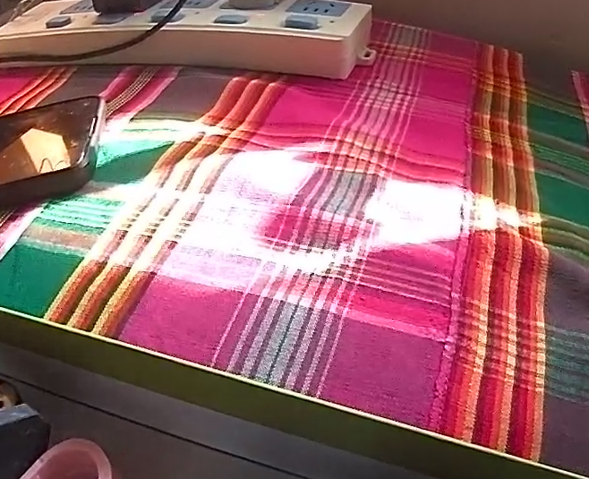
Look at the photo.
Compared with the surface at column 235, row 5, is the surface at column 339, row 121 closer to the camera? Yes
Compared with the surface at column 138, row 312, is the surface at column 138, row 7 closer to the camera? No
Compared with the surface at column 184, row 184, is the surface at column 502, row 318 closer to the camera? Yes
